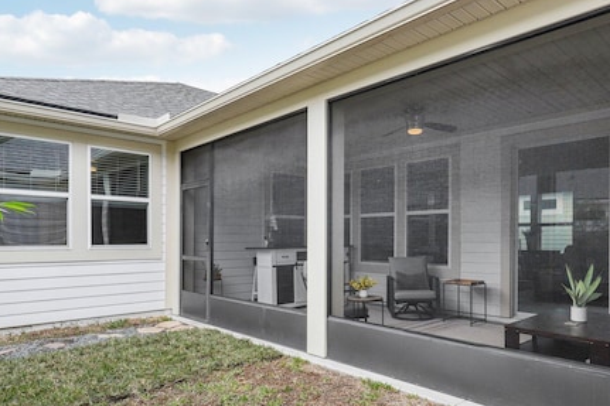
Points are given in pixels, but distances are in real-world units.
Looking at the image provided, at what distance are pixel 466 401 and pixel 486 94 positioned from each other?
2.32 metres

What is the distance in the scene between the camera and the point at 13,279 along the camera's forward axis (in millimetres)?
5901

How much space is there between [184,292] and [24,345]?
2.13 meters

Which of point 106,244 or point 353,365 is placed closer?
point 353,365

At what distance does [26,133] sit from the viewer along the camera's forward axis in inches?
236

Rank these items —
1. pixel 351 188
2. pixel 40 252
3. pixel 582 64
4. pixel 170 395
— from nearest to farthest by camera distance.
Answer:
pixel 582 64
pixel 170 395
pixel 351 188
pixel 40 252

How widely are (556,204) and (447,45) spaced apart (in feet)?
4.82

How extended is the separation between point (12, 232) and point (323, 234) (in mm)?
4125

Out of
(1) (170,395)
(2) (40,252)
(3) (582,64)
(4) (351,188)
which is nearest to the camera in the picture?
(3) (582,64)

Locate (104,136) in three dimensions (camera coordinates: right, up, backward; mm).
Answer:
(-2795, 916, -6607)

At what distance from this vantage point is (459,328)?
3.51 meters

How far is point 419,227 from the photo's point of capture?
371cm

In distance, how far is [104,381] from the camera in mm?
3870

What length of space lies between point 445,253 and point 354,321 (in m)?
1.12

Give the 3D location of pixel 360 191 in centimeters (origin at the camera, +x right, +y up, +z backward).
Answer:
(53, 10, -419)

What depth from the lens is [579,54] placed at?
2.90 metres

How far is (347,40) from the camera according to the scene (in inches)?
152

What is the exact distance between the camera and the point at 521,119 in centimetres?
322

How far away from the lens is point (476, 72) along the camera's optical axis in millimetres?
3410

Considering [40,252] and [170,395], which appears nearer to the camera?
[170,395]

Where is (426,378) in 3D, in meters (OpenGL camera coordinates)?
(0.99, -1.42, -3.47)

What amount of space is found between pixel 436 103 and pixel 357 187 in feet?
3.42
